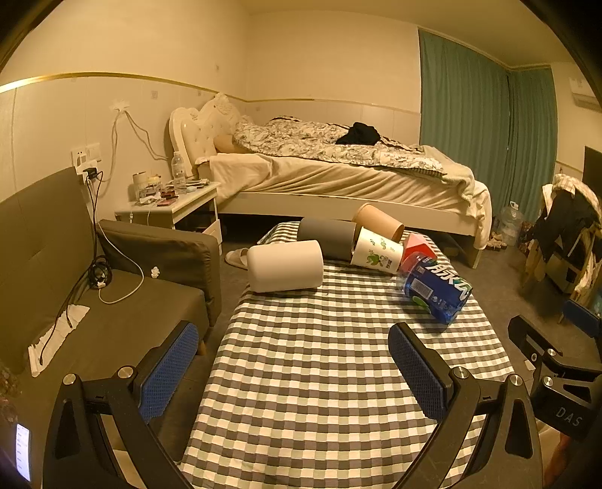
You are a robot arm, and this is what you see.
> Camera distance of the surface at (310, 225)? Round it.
0.41 metres
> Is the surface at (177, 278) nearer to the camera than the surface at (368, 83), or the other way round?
The surface at (177, 278)
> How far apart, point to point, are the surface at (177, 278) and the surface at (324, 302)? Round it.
0.57 metres
